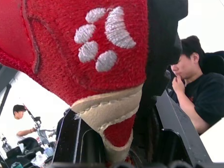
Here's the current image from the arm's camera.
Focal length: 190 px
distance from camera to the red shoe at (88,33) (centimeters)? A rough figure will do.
5 centimetres

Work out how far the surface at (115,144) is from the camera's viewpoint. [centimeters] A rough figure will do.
6 centimetres

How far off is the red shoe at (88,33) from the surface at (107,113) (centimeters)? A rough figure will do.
2 centimetres

